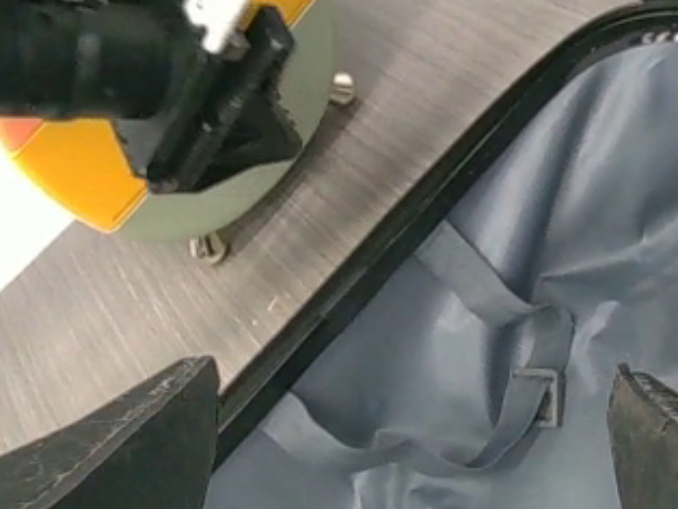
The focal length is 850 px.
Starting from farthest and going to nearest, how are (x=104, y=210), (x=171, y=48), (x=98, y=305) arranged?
1. (x=98, y=305)
2. (x=104, y=210)
3. (x=171, y=48)

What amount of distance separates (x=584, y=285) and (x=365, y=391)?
0.127 meters

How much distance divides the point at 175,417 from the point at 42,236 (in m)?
0.680

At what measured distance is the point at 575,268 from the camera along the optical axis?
44.2cm

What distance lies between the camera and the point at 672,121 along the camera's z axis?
16.08 inches

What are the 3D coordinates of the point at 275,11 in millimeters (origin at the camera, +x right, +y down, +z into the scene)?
(-25, -96, 343)

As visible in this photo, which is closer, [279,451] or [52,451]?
[52,451]

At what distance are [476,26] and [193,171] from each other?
1.048 feet

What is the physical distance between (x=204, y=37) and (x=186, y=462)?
229mm

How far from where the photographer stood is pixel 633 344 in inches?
15.95

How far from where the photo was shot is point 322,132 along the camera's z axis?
2.118 ft

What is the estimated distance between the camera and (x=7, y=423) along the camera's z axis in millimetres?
653

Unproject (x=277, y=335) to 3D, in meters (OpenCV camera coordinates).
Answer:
(-0.028, 0.038, 0.397)

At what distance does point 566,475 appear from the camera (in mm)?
395

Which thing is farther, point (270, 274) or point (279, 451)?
point (270, 274)

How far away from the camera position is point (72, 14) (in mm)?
317

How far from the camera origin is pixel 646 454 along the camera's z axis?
0.393 ft

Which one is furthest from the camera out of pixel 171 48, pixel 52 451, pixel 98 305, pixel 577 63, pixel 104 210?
pixel 98 305

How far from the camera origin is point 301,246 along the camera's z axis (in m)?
0.594

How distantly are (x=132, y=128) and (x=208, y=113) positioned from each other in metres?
0.036

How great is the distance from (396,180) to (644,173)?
19.8 centimetres

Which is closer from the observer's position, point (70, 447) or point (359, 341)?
point (70, 447)

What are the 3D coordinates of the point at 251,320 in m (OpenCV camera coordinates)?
(-0.058, 0.045, 0.582)
